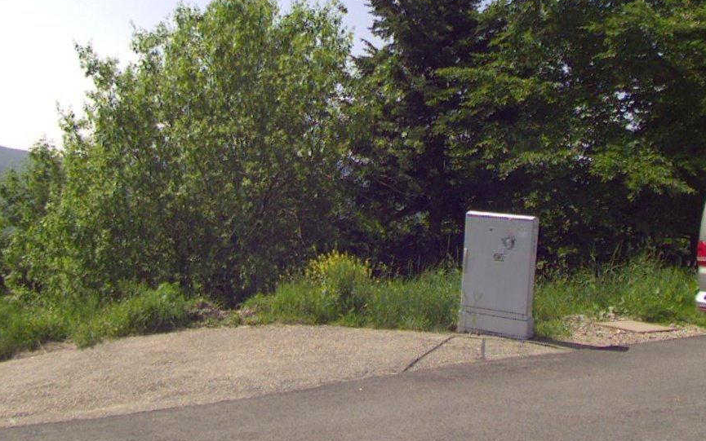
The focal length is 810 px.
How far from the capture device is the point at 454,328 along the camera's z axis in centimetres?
949

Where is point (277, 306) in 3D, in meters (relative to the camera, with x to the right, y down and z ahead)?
(-0.95, 1.01, 10.00)

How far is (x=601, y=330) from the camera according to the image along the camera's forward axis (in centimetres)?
963

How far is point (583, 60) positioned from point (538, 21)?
175cm

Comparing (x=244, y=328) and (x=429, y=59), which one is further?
(x=429, y=59)

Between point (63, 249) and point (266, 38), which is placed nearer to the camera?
point (63, 249)

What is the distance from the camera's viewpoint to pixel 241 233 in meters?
13.6

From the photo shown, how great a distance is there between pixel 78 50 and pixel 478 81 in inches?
291

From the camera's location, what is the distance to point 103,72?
48.2 ft

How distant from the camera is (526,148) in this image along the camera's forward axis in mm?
13913

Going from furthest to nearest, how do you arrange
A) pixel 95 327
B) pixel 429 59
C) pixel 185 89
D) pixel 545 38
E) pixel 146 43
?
pixel 429 59 → pixel 545 38 → pixel 146 43 → pixel 185 89 → pixel 95 327

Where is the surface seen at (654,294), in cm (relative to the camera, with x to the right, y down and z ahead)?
(396, 94, 1124)

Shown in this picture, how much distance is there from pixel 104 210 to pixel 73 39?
3.30 m

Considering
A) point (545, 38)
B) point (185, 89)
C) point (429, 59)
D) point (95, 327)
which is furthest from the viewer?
point (429, 59)

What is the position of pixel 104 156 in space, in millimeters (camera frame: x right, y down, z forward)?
(-4471, -1097, 14172)

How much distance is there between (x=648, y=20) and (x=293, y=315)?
6496 millimetres

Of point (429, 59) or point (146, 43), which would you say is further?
point (429, 59)

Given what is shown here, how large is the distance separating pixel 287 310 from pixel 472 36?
319 inches

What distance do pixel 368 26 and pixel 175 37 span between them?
4840mm

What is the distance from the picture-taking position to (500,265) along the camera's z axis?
9.25 m

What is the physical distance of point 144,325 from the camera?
9.29 meters

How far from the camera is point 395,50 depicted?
1681cm

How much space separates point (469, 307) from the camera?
940cm
